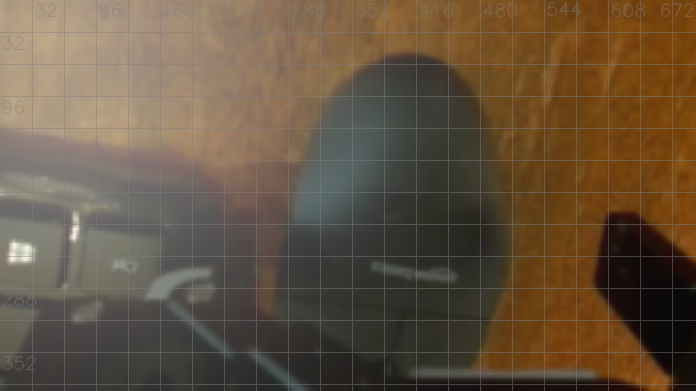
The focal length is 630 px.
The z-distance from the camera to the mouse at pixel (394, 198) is 15.3cm.
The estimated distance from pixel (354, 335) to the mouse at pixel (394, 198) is 3.6cm.
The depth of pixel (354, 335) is 16.0cm.
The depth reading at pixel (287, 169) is 17.2cm.
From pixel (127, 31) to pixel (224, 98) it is 2.9cm.
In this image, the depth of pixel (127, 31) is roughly 15.4cm.
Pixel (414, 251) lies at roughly 15.6cm from the camera.
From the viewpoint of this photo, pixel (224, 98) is 16.3cm away.
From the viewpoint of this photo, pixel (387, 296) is 15.8cm away.
